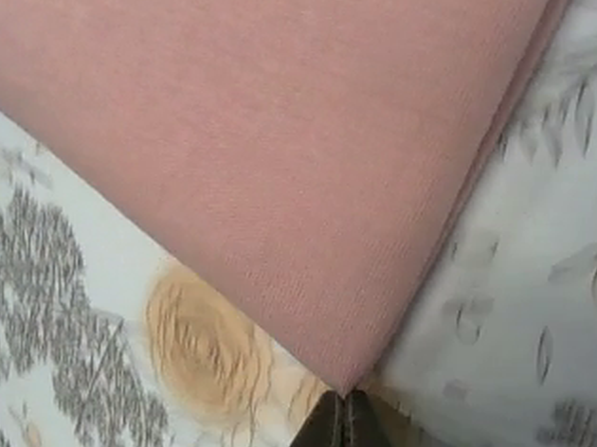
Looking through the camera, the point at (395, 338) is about 14.0 centimeters away.
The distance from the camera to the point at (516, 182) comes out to 12.0 centimeters.
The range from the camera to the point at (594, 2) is 10.9 centimeters.
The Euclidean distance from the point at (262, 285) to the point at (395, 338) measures 3.1 centimeters.
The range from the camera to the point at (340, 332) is 14.6 centimeters.
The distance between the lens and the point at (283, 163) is 14.6 centimeters.
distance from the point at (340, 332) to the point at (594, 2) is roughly 7.4 centimeters
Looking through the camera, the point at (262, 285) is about 15.6 centimeters away.
